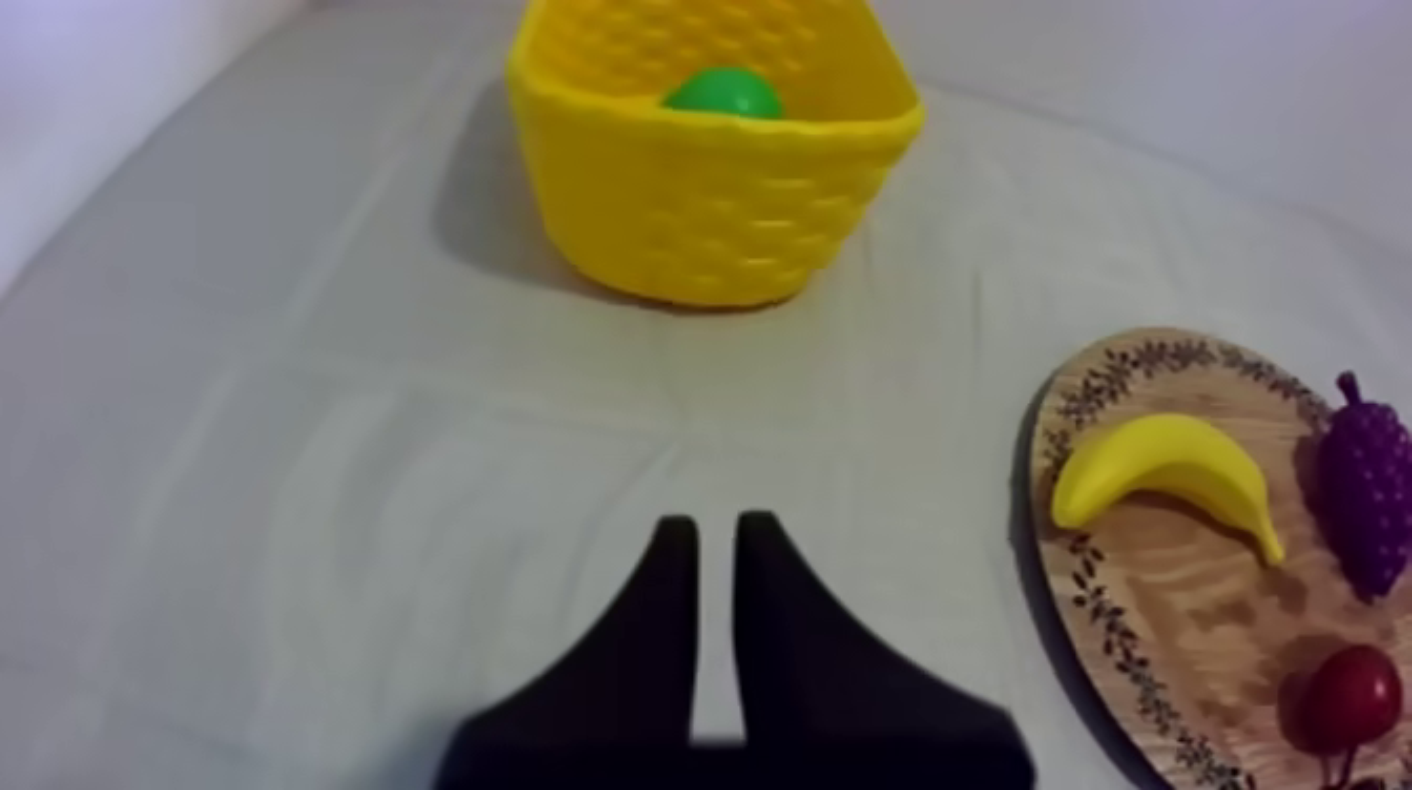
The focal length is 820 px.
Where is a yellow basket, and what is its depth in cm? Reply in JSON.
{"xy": [702, 204], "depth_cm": 34.9}
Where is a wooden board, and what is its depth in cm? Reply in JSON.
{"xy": [1198, 627], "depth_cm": 31.5}
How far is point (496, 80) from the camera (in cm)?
58.5
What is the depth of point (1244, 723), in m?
0.278
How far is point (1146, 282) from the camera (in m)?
0.508
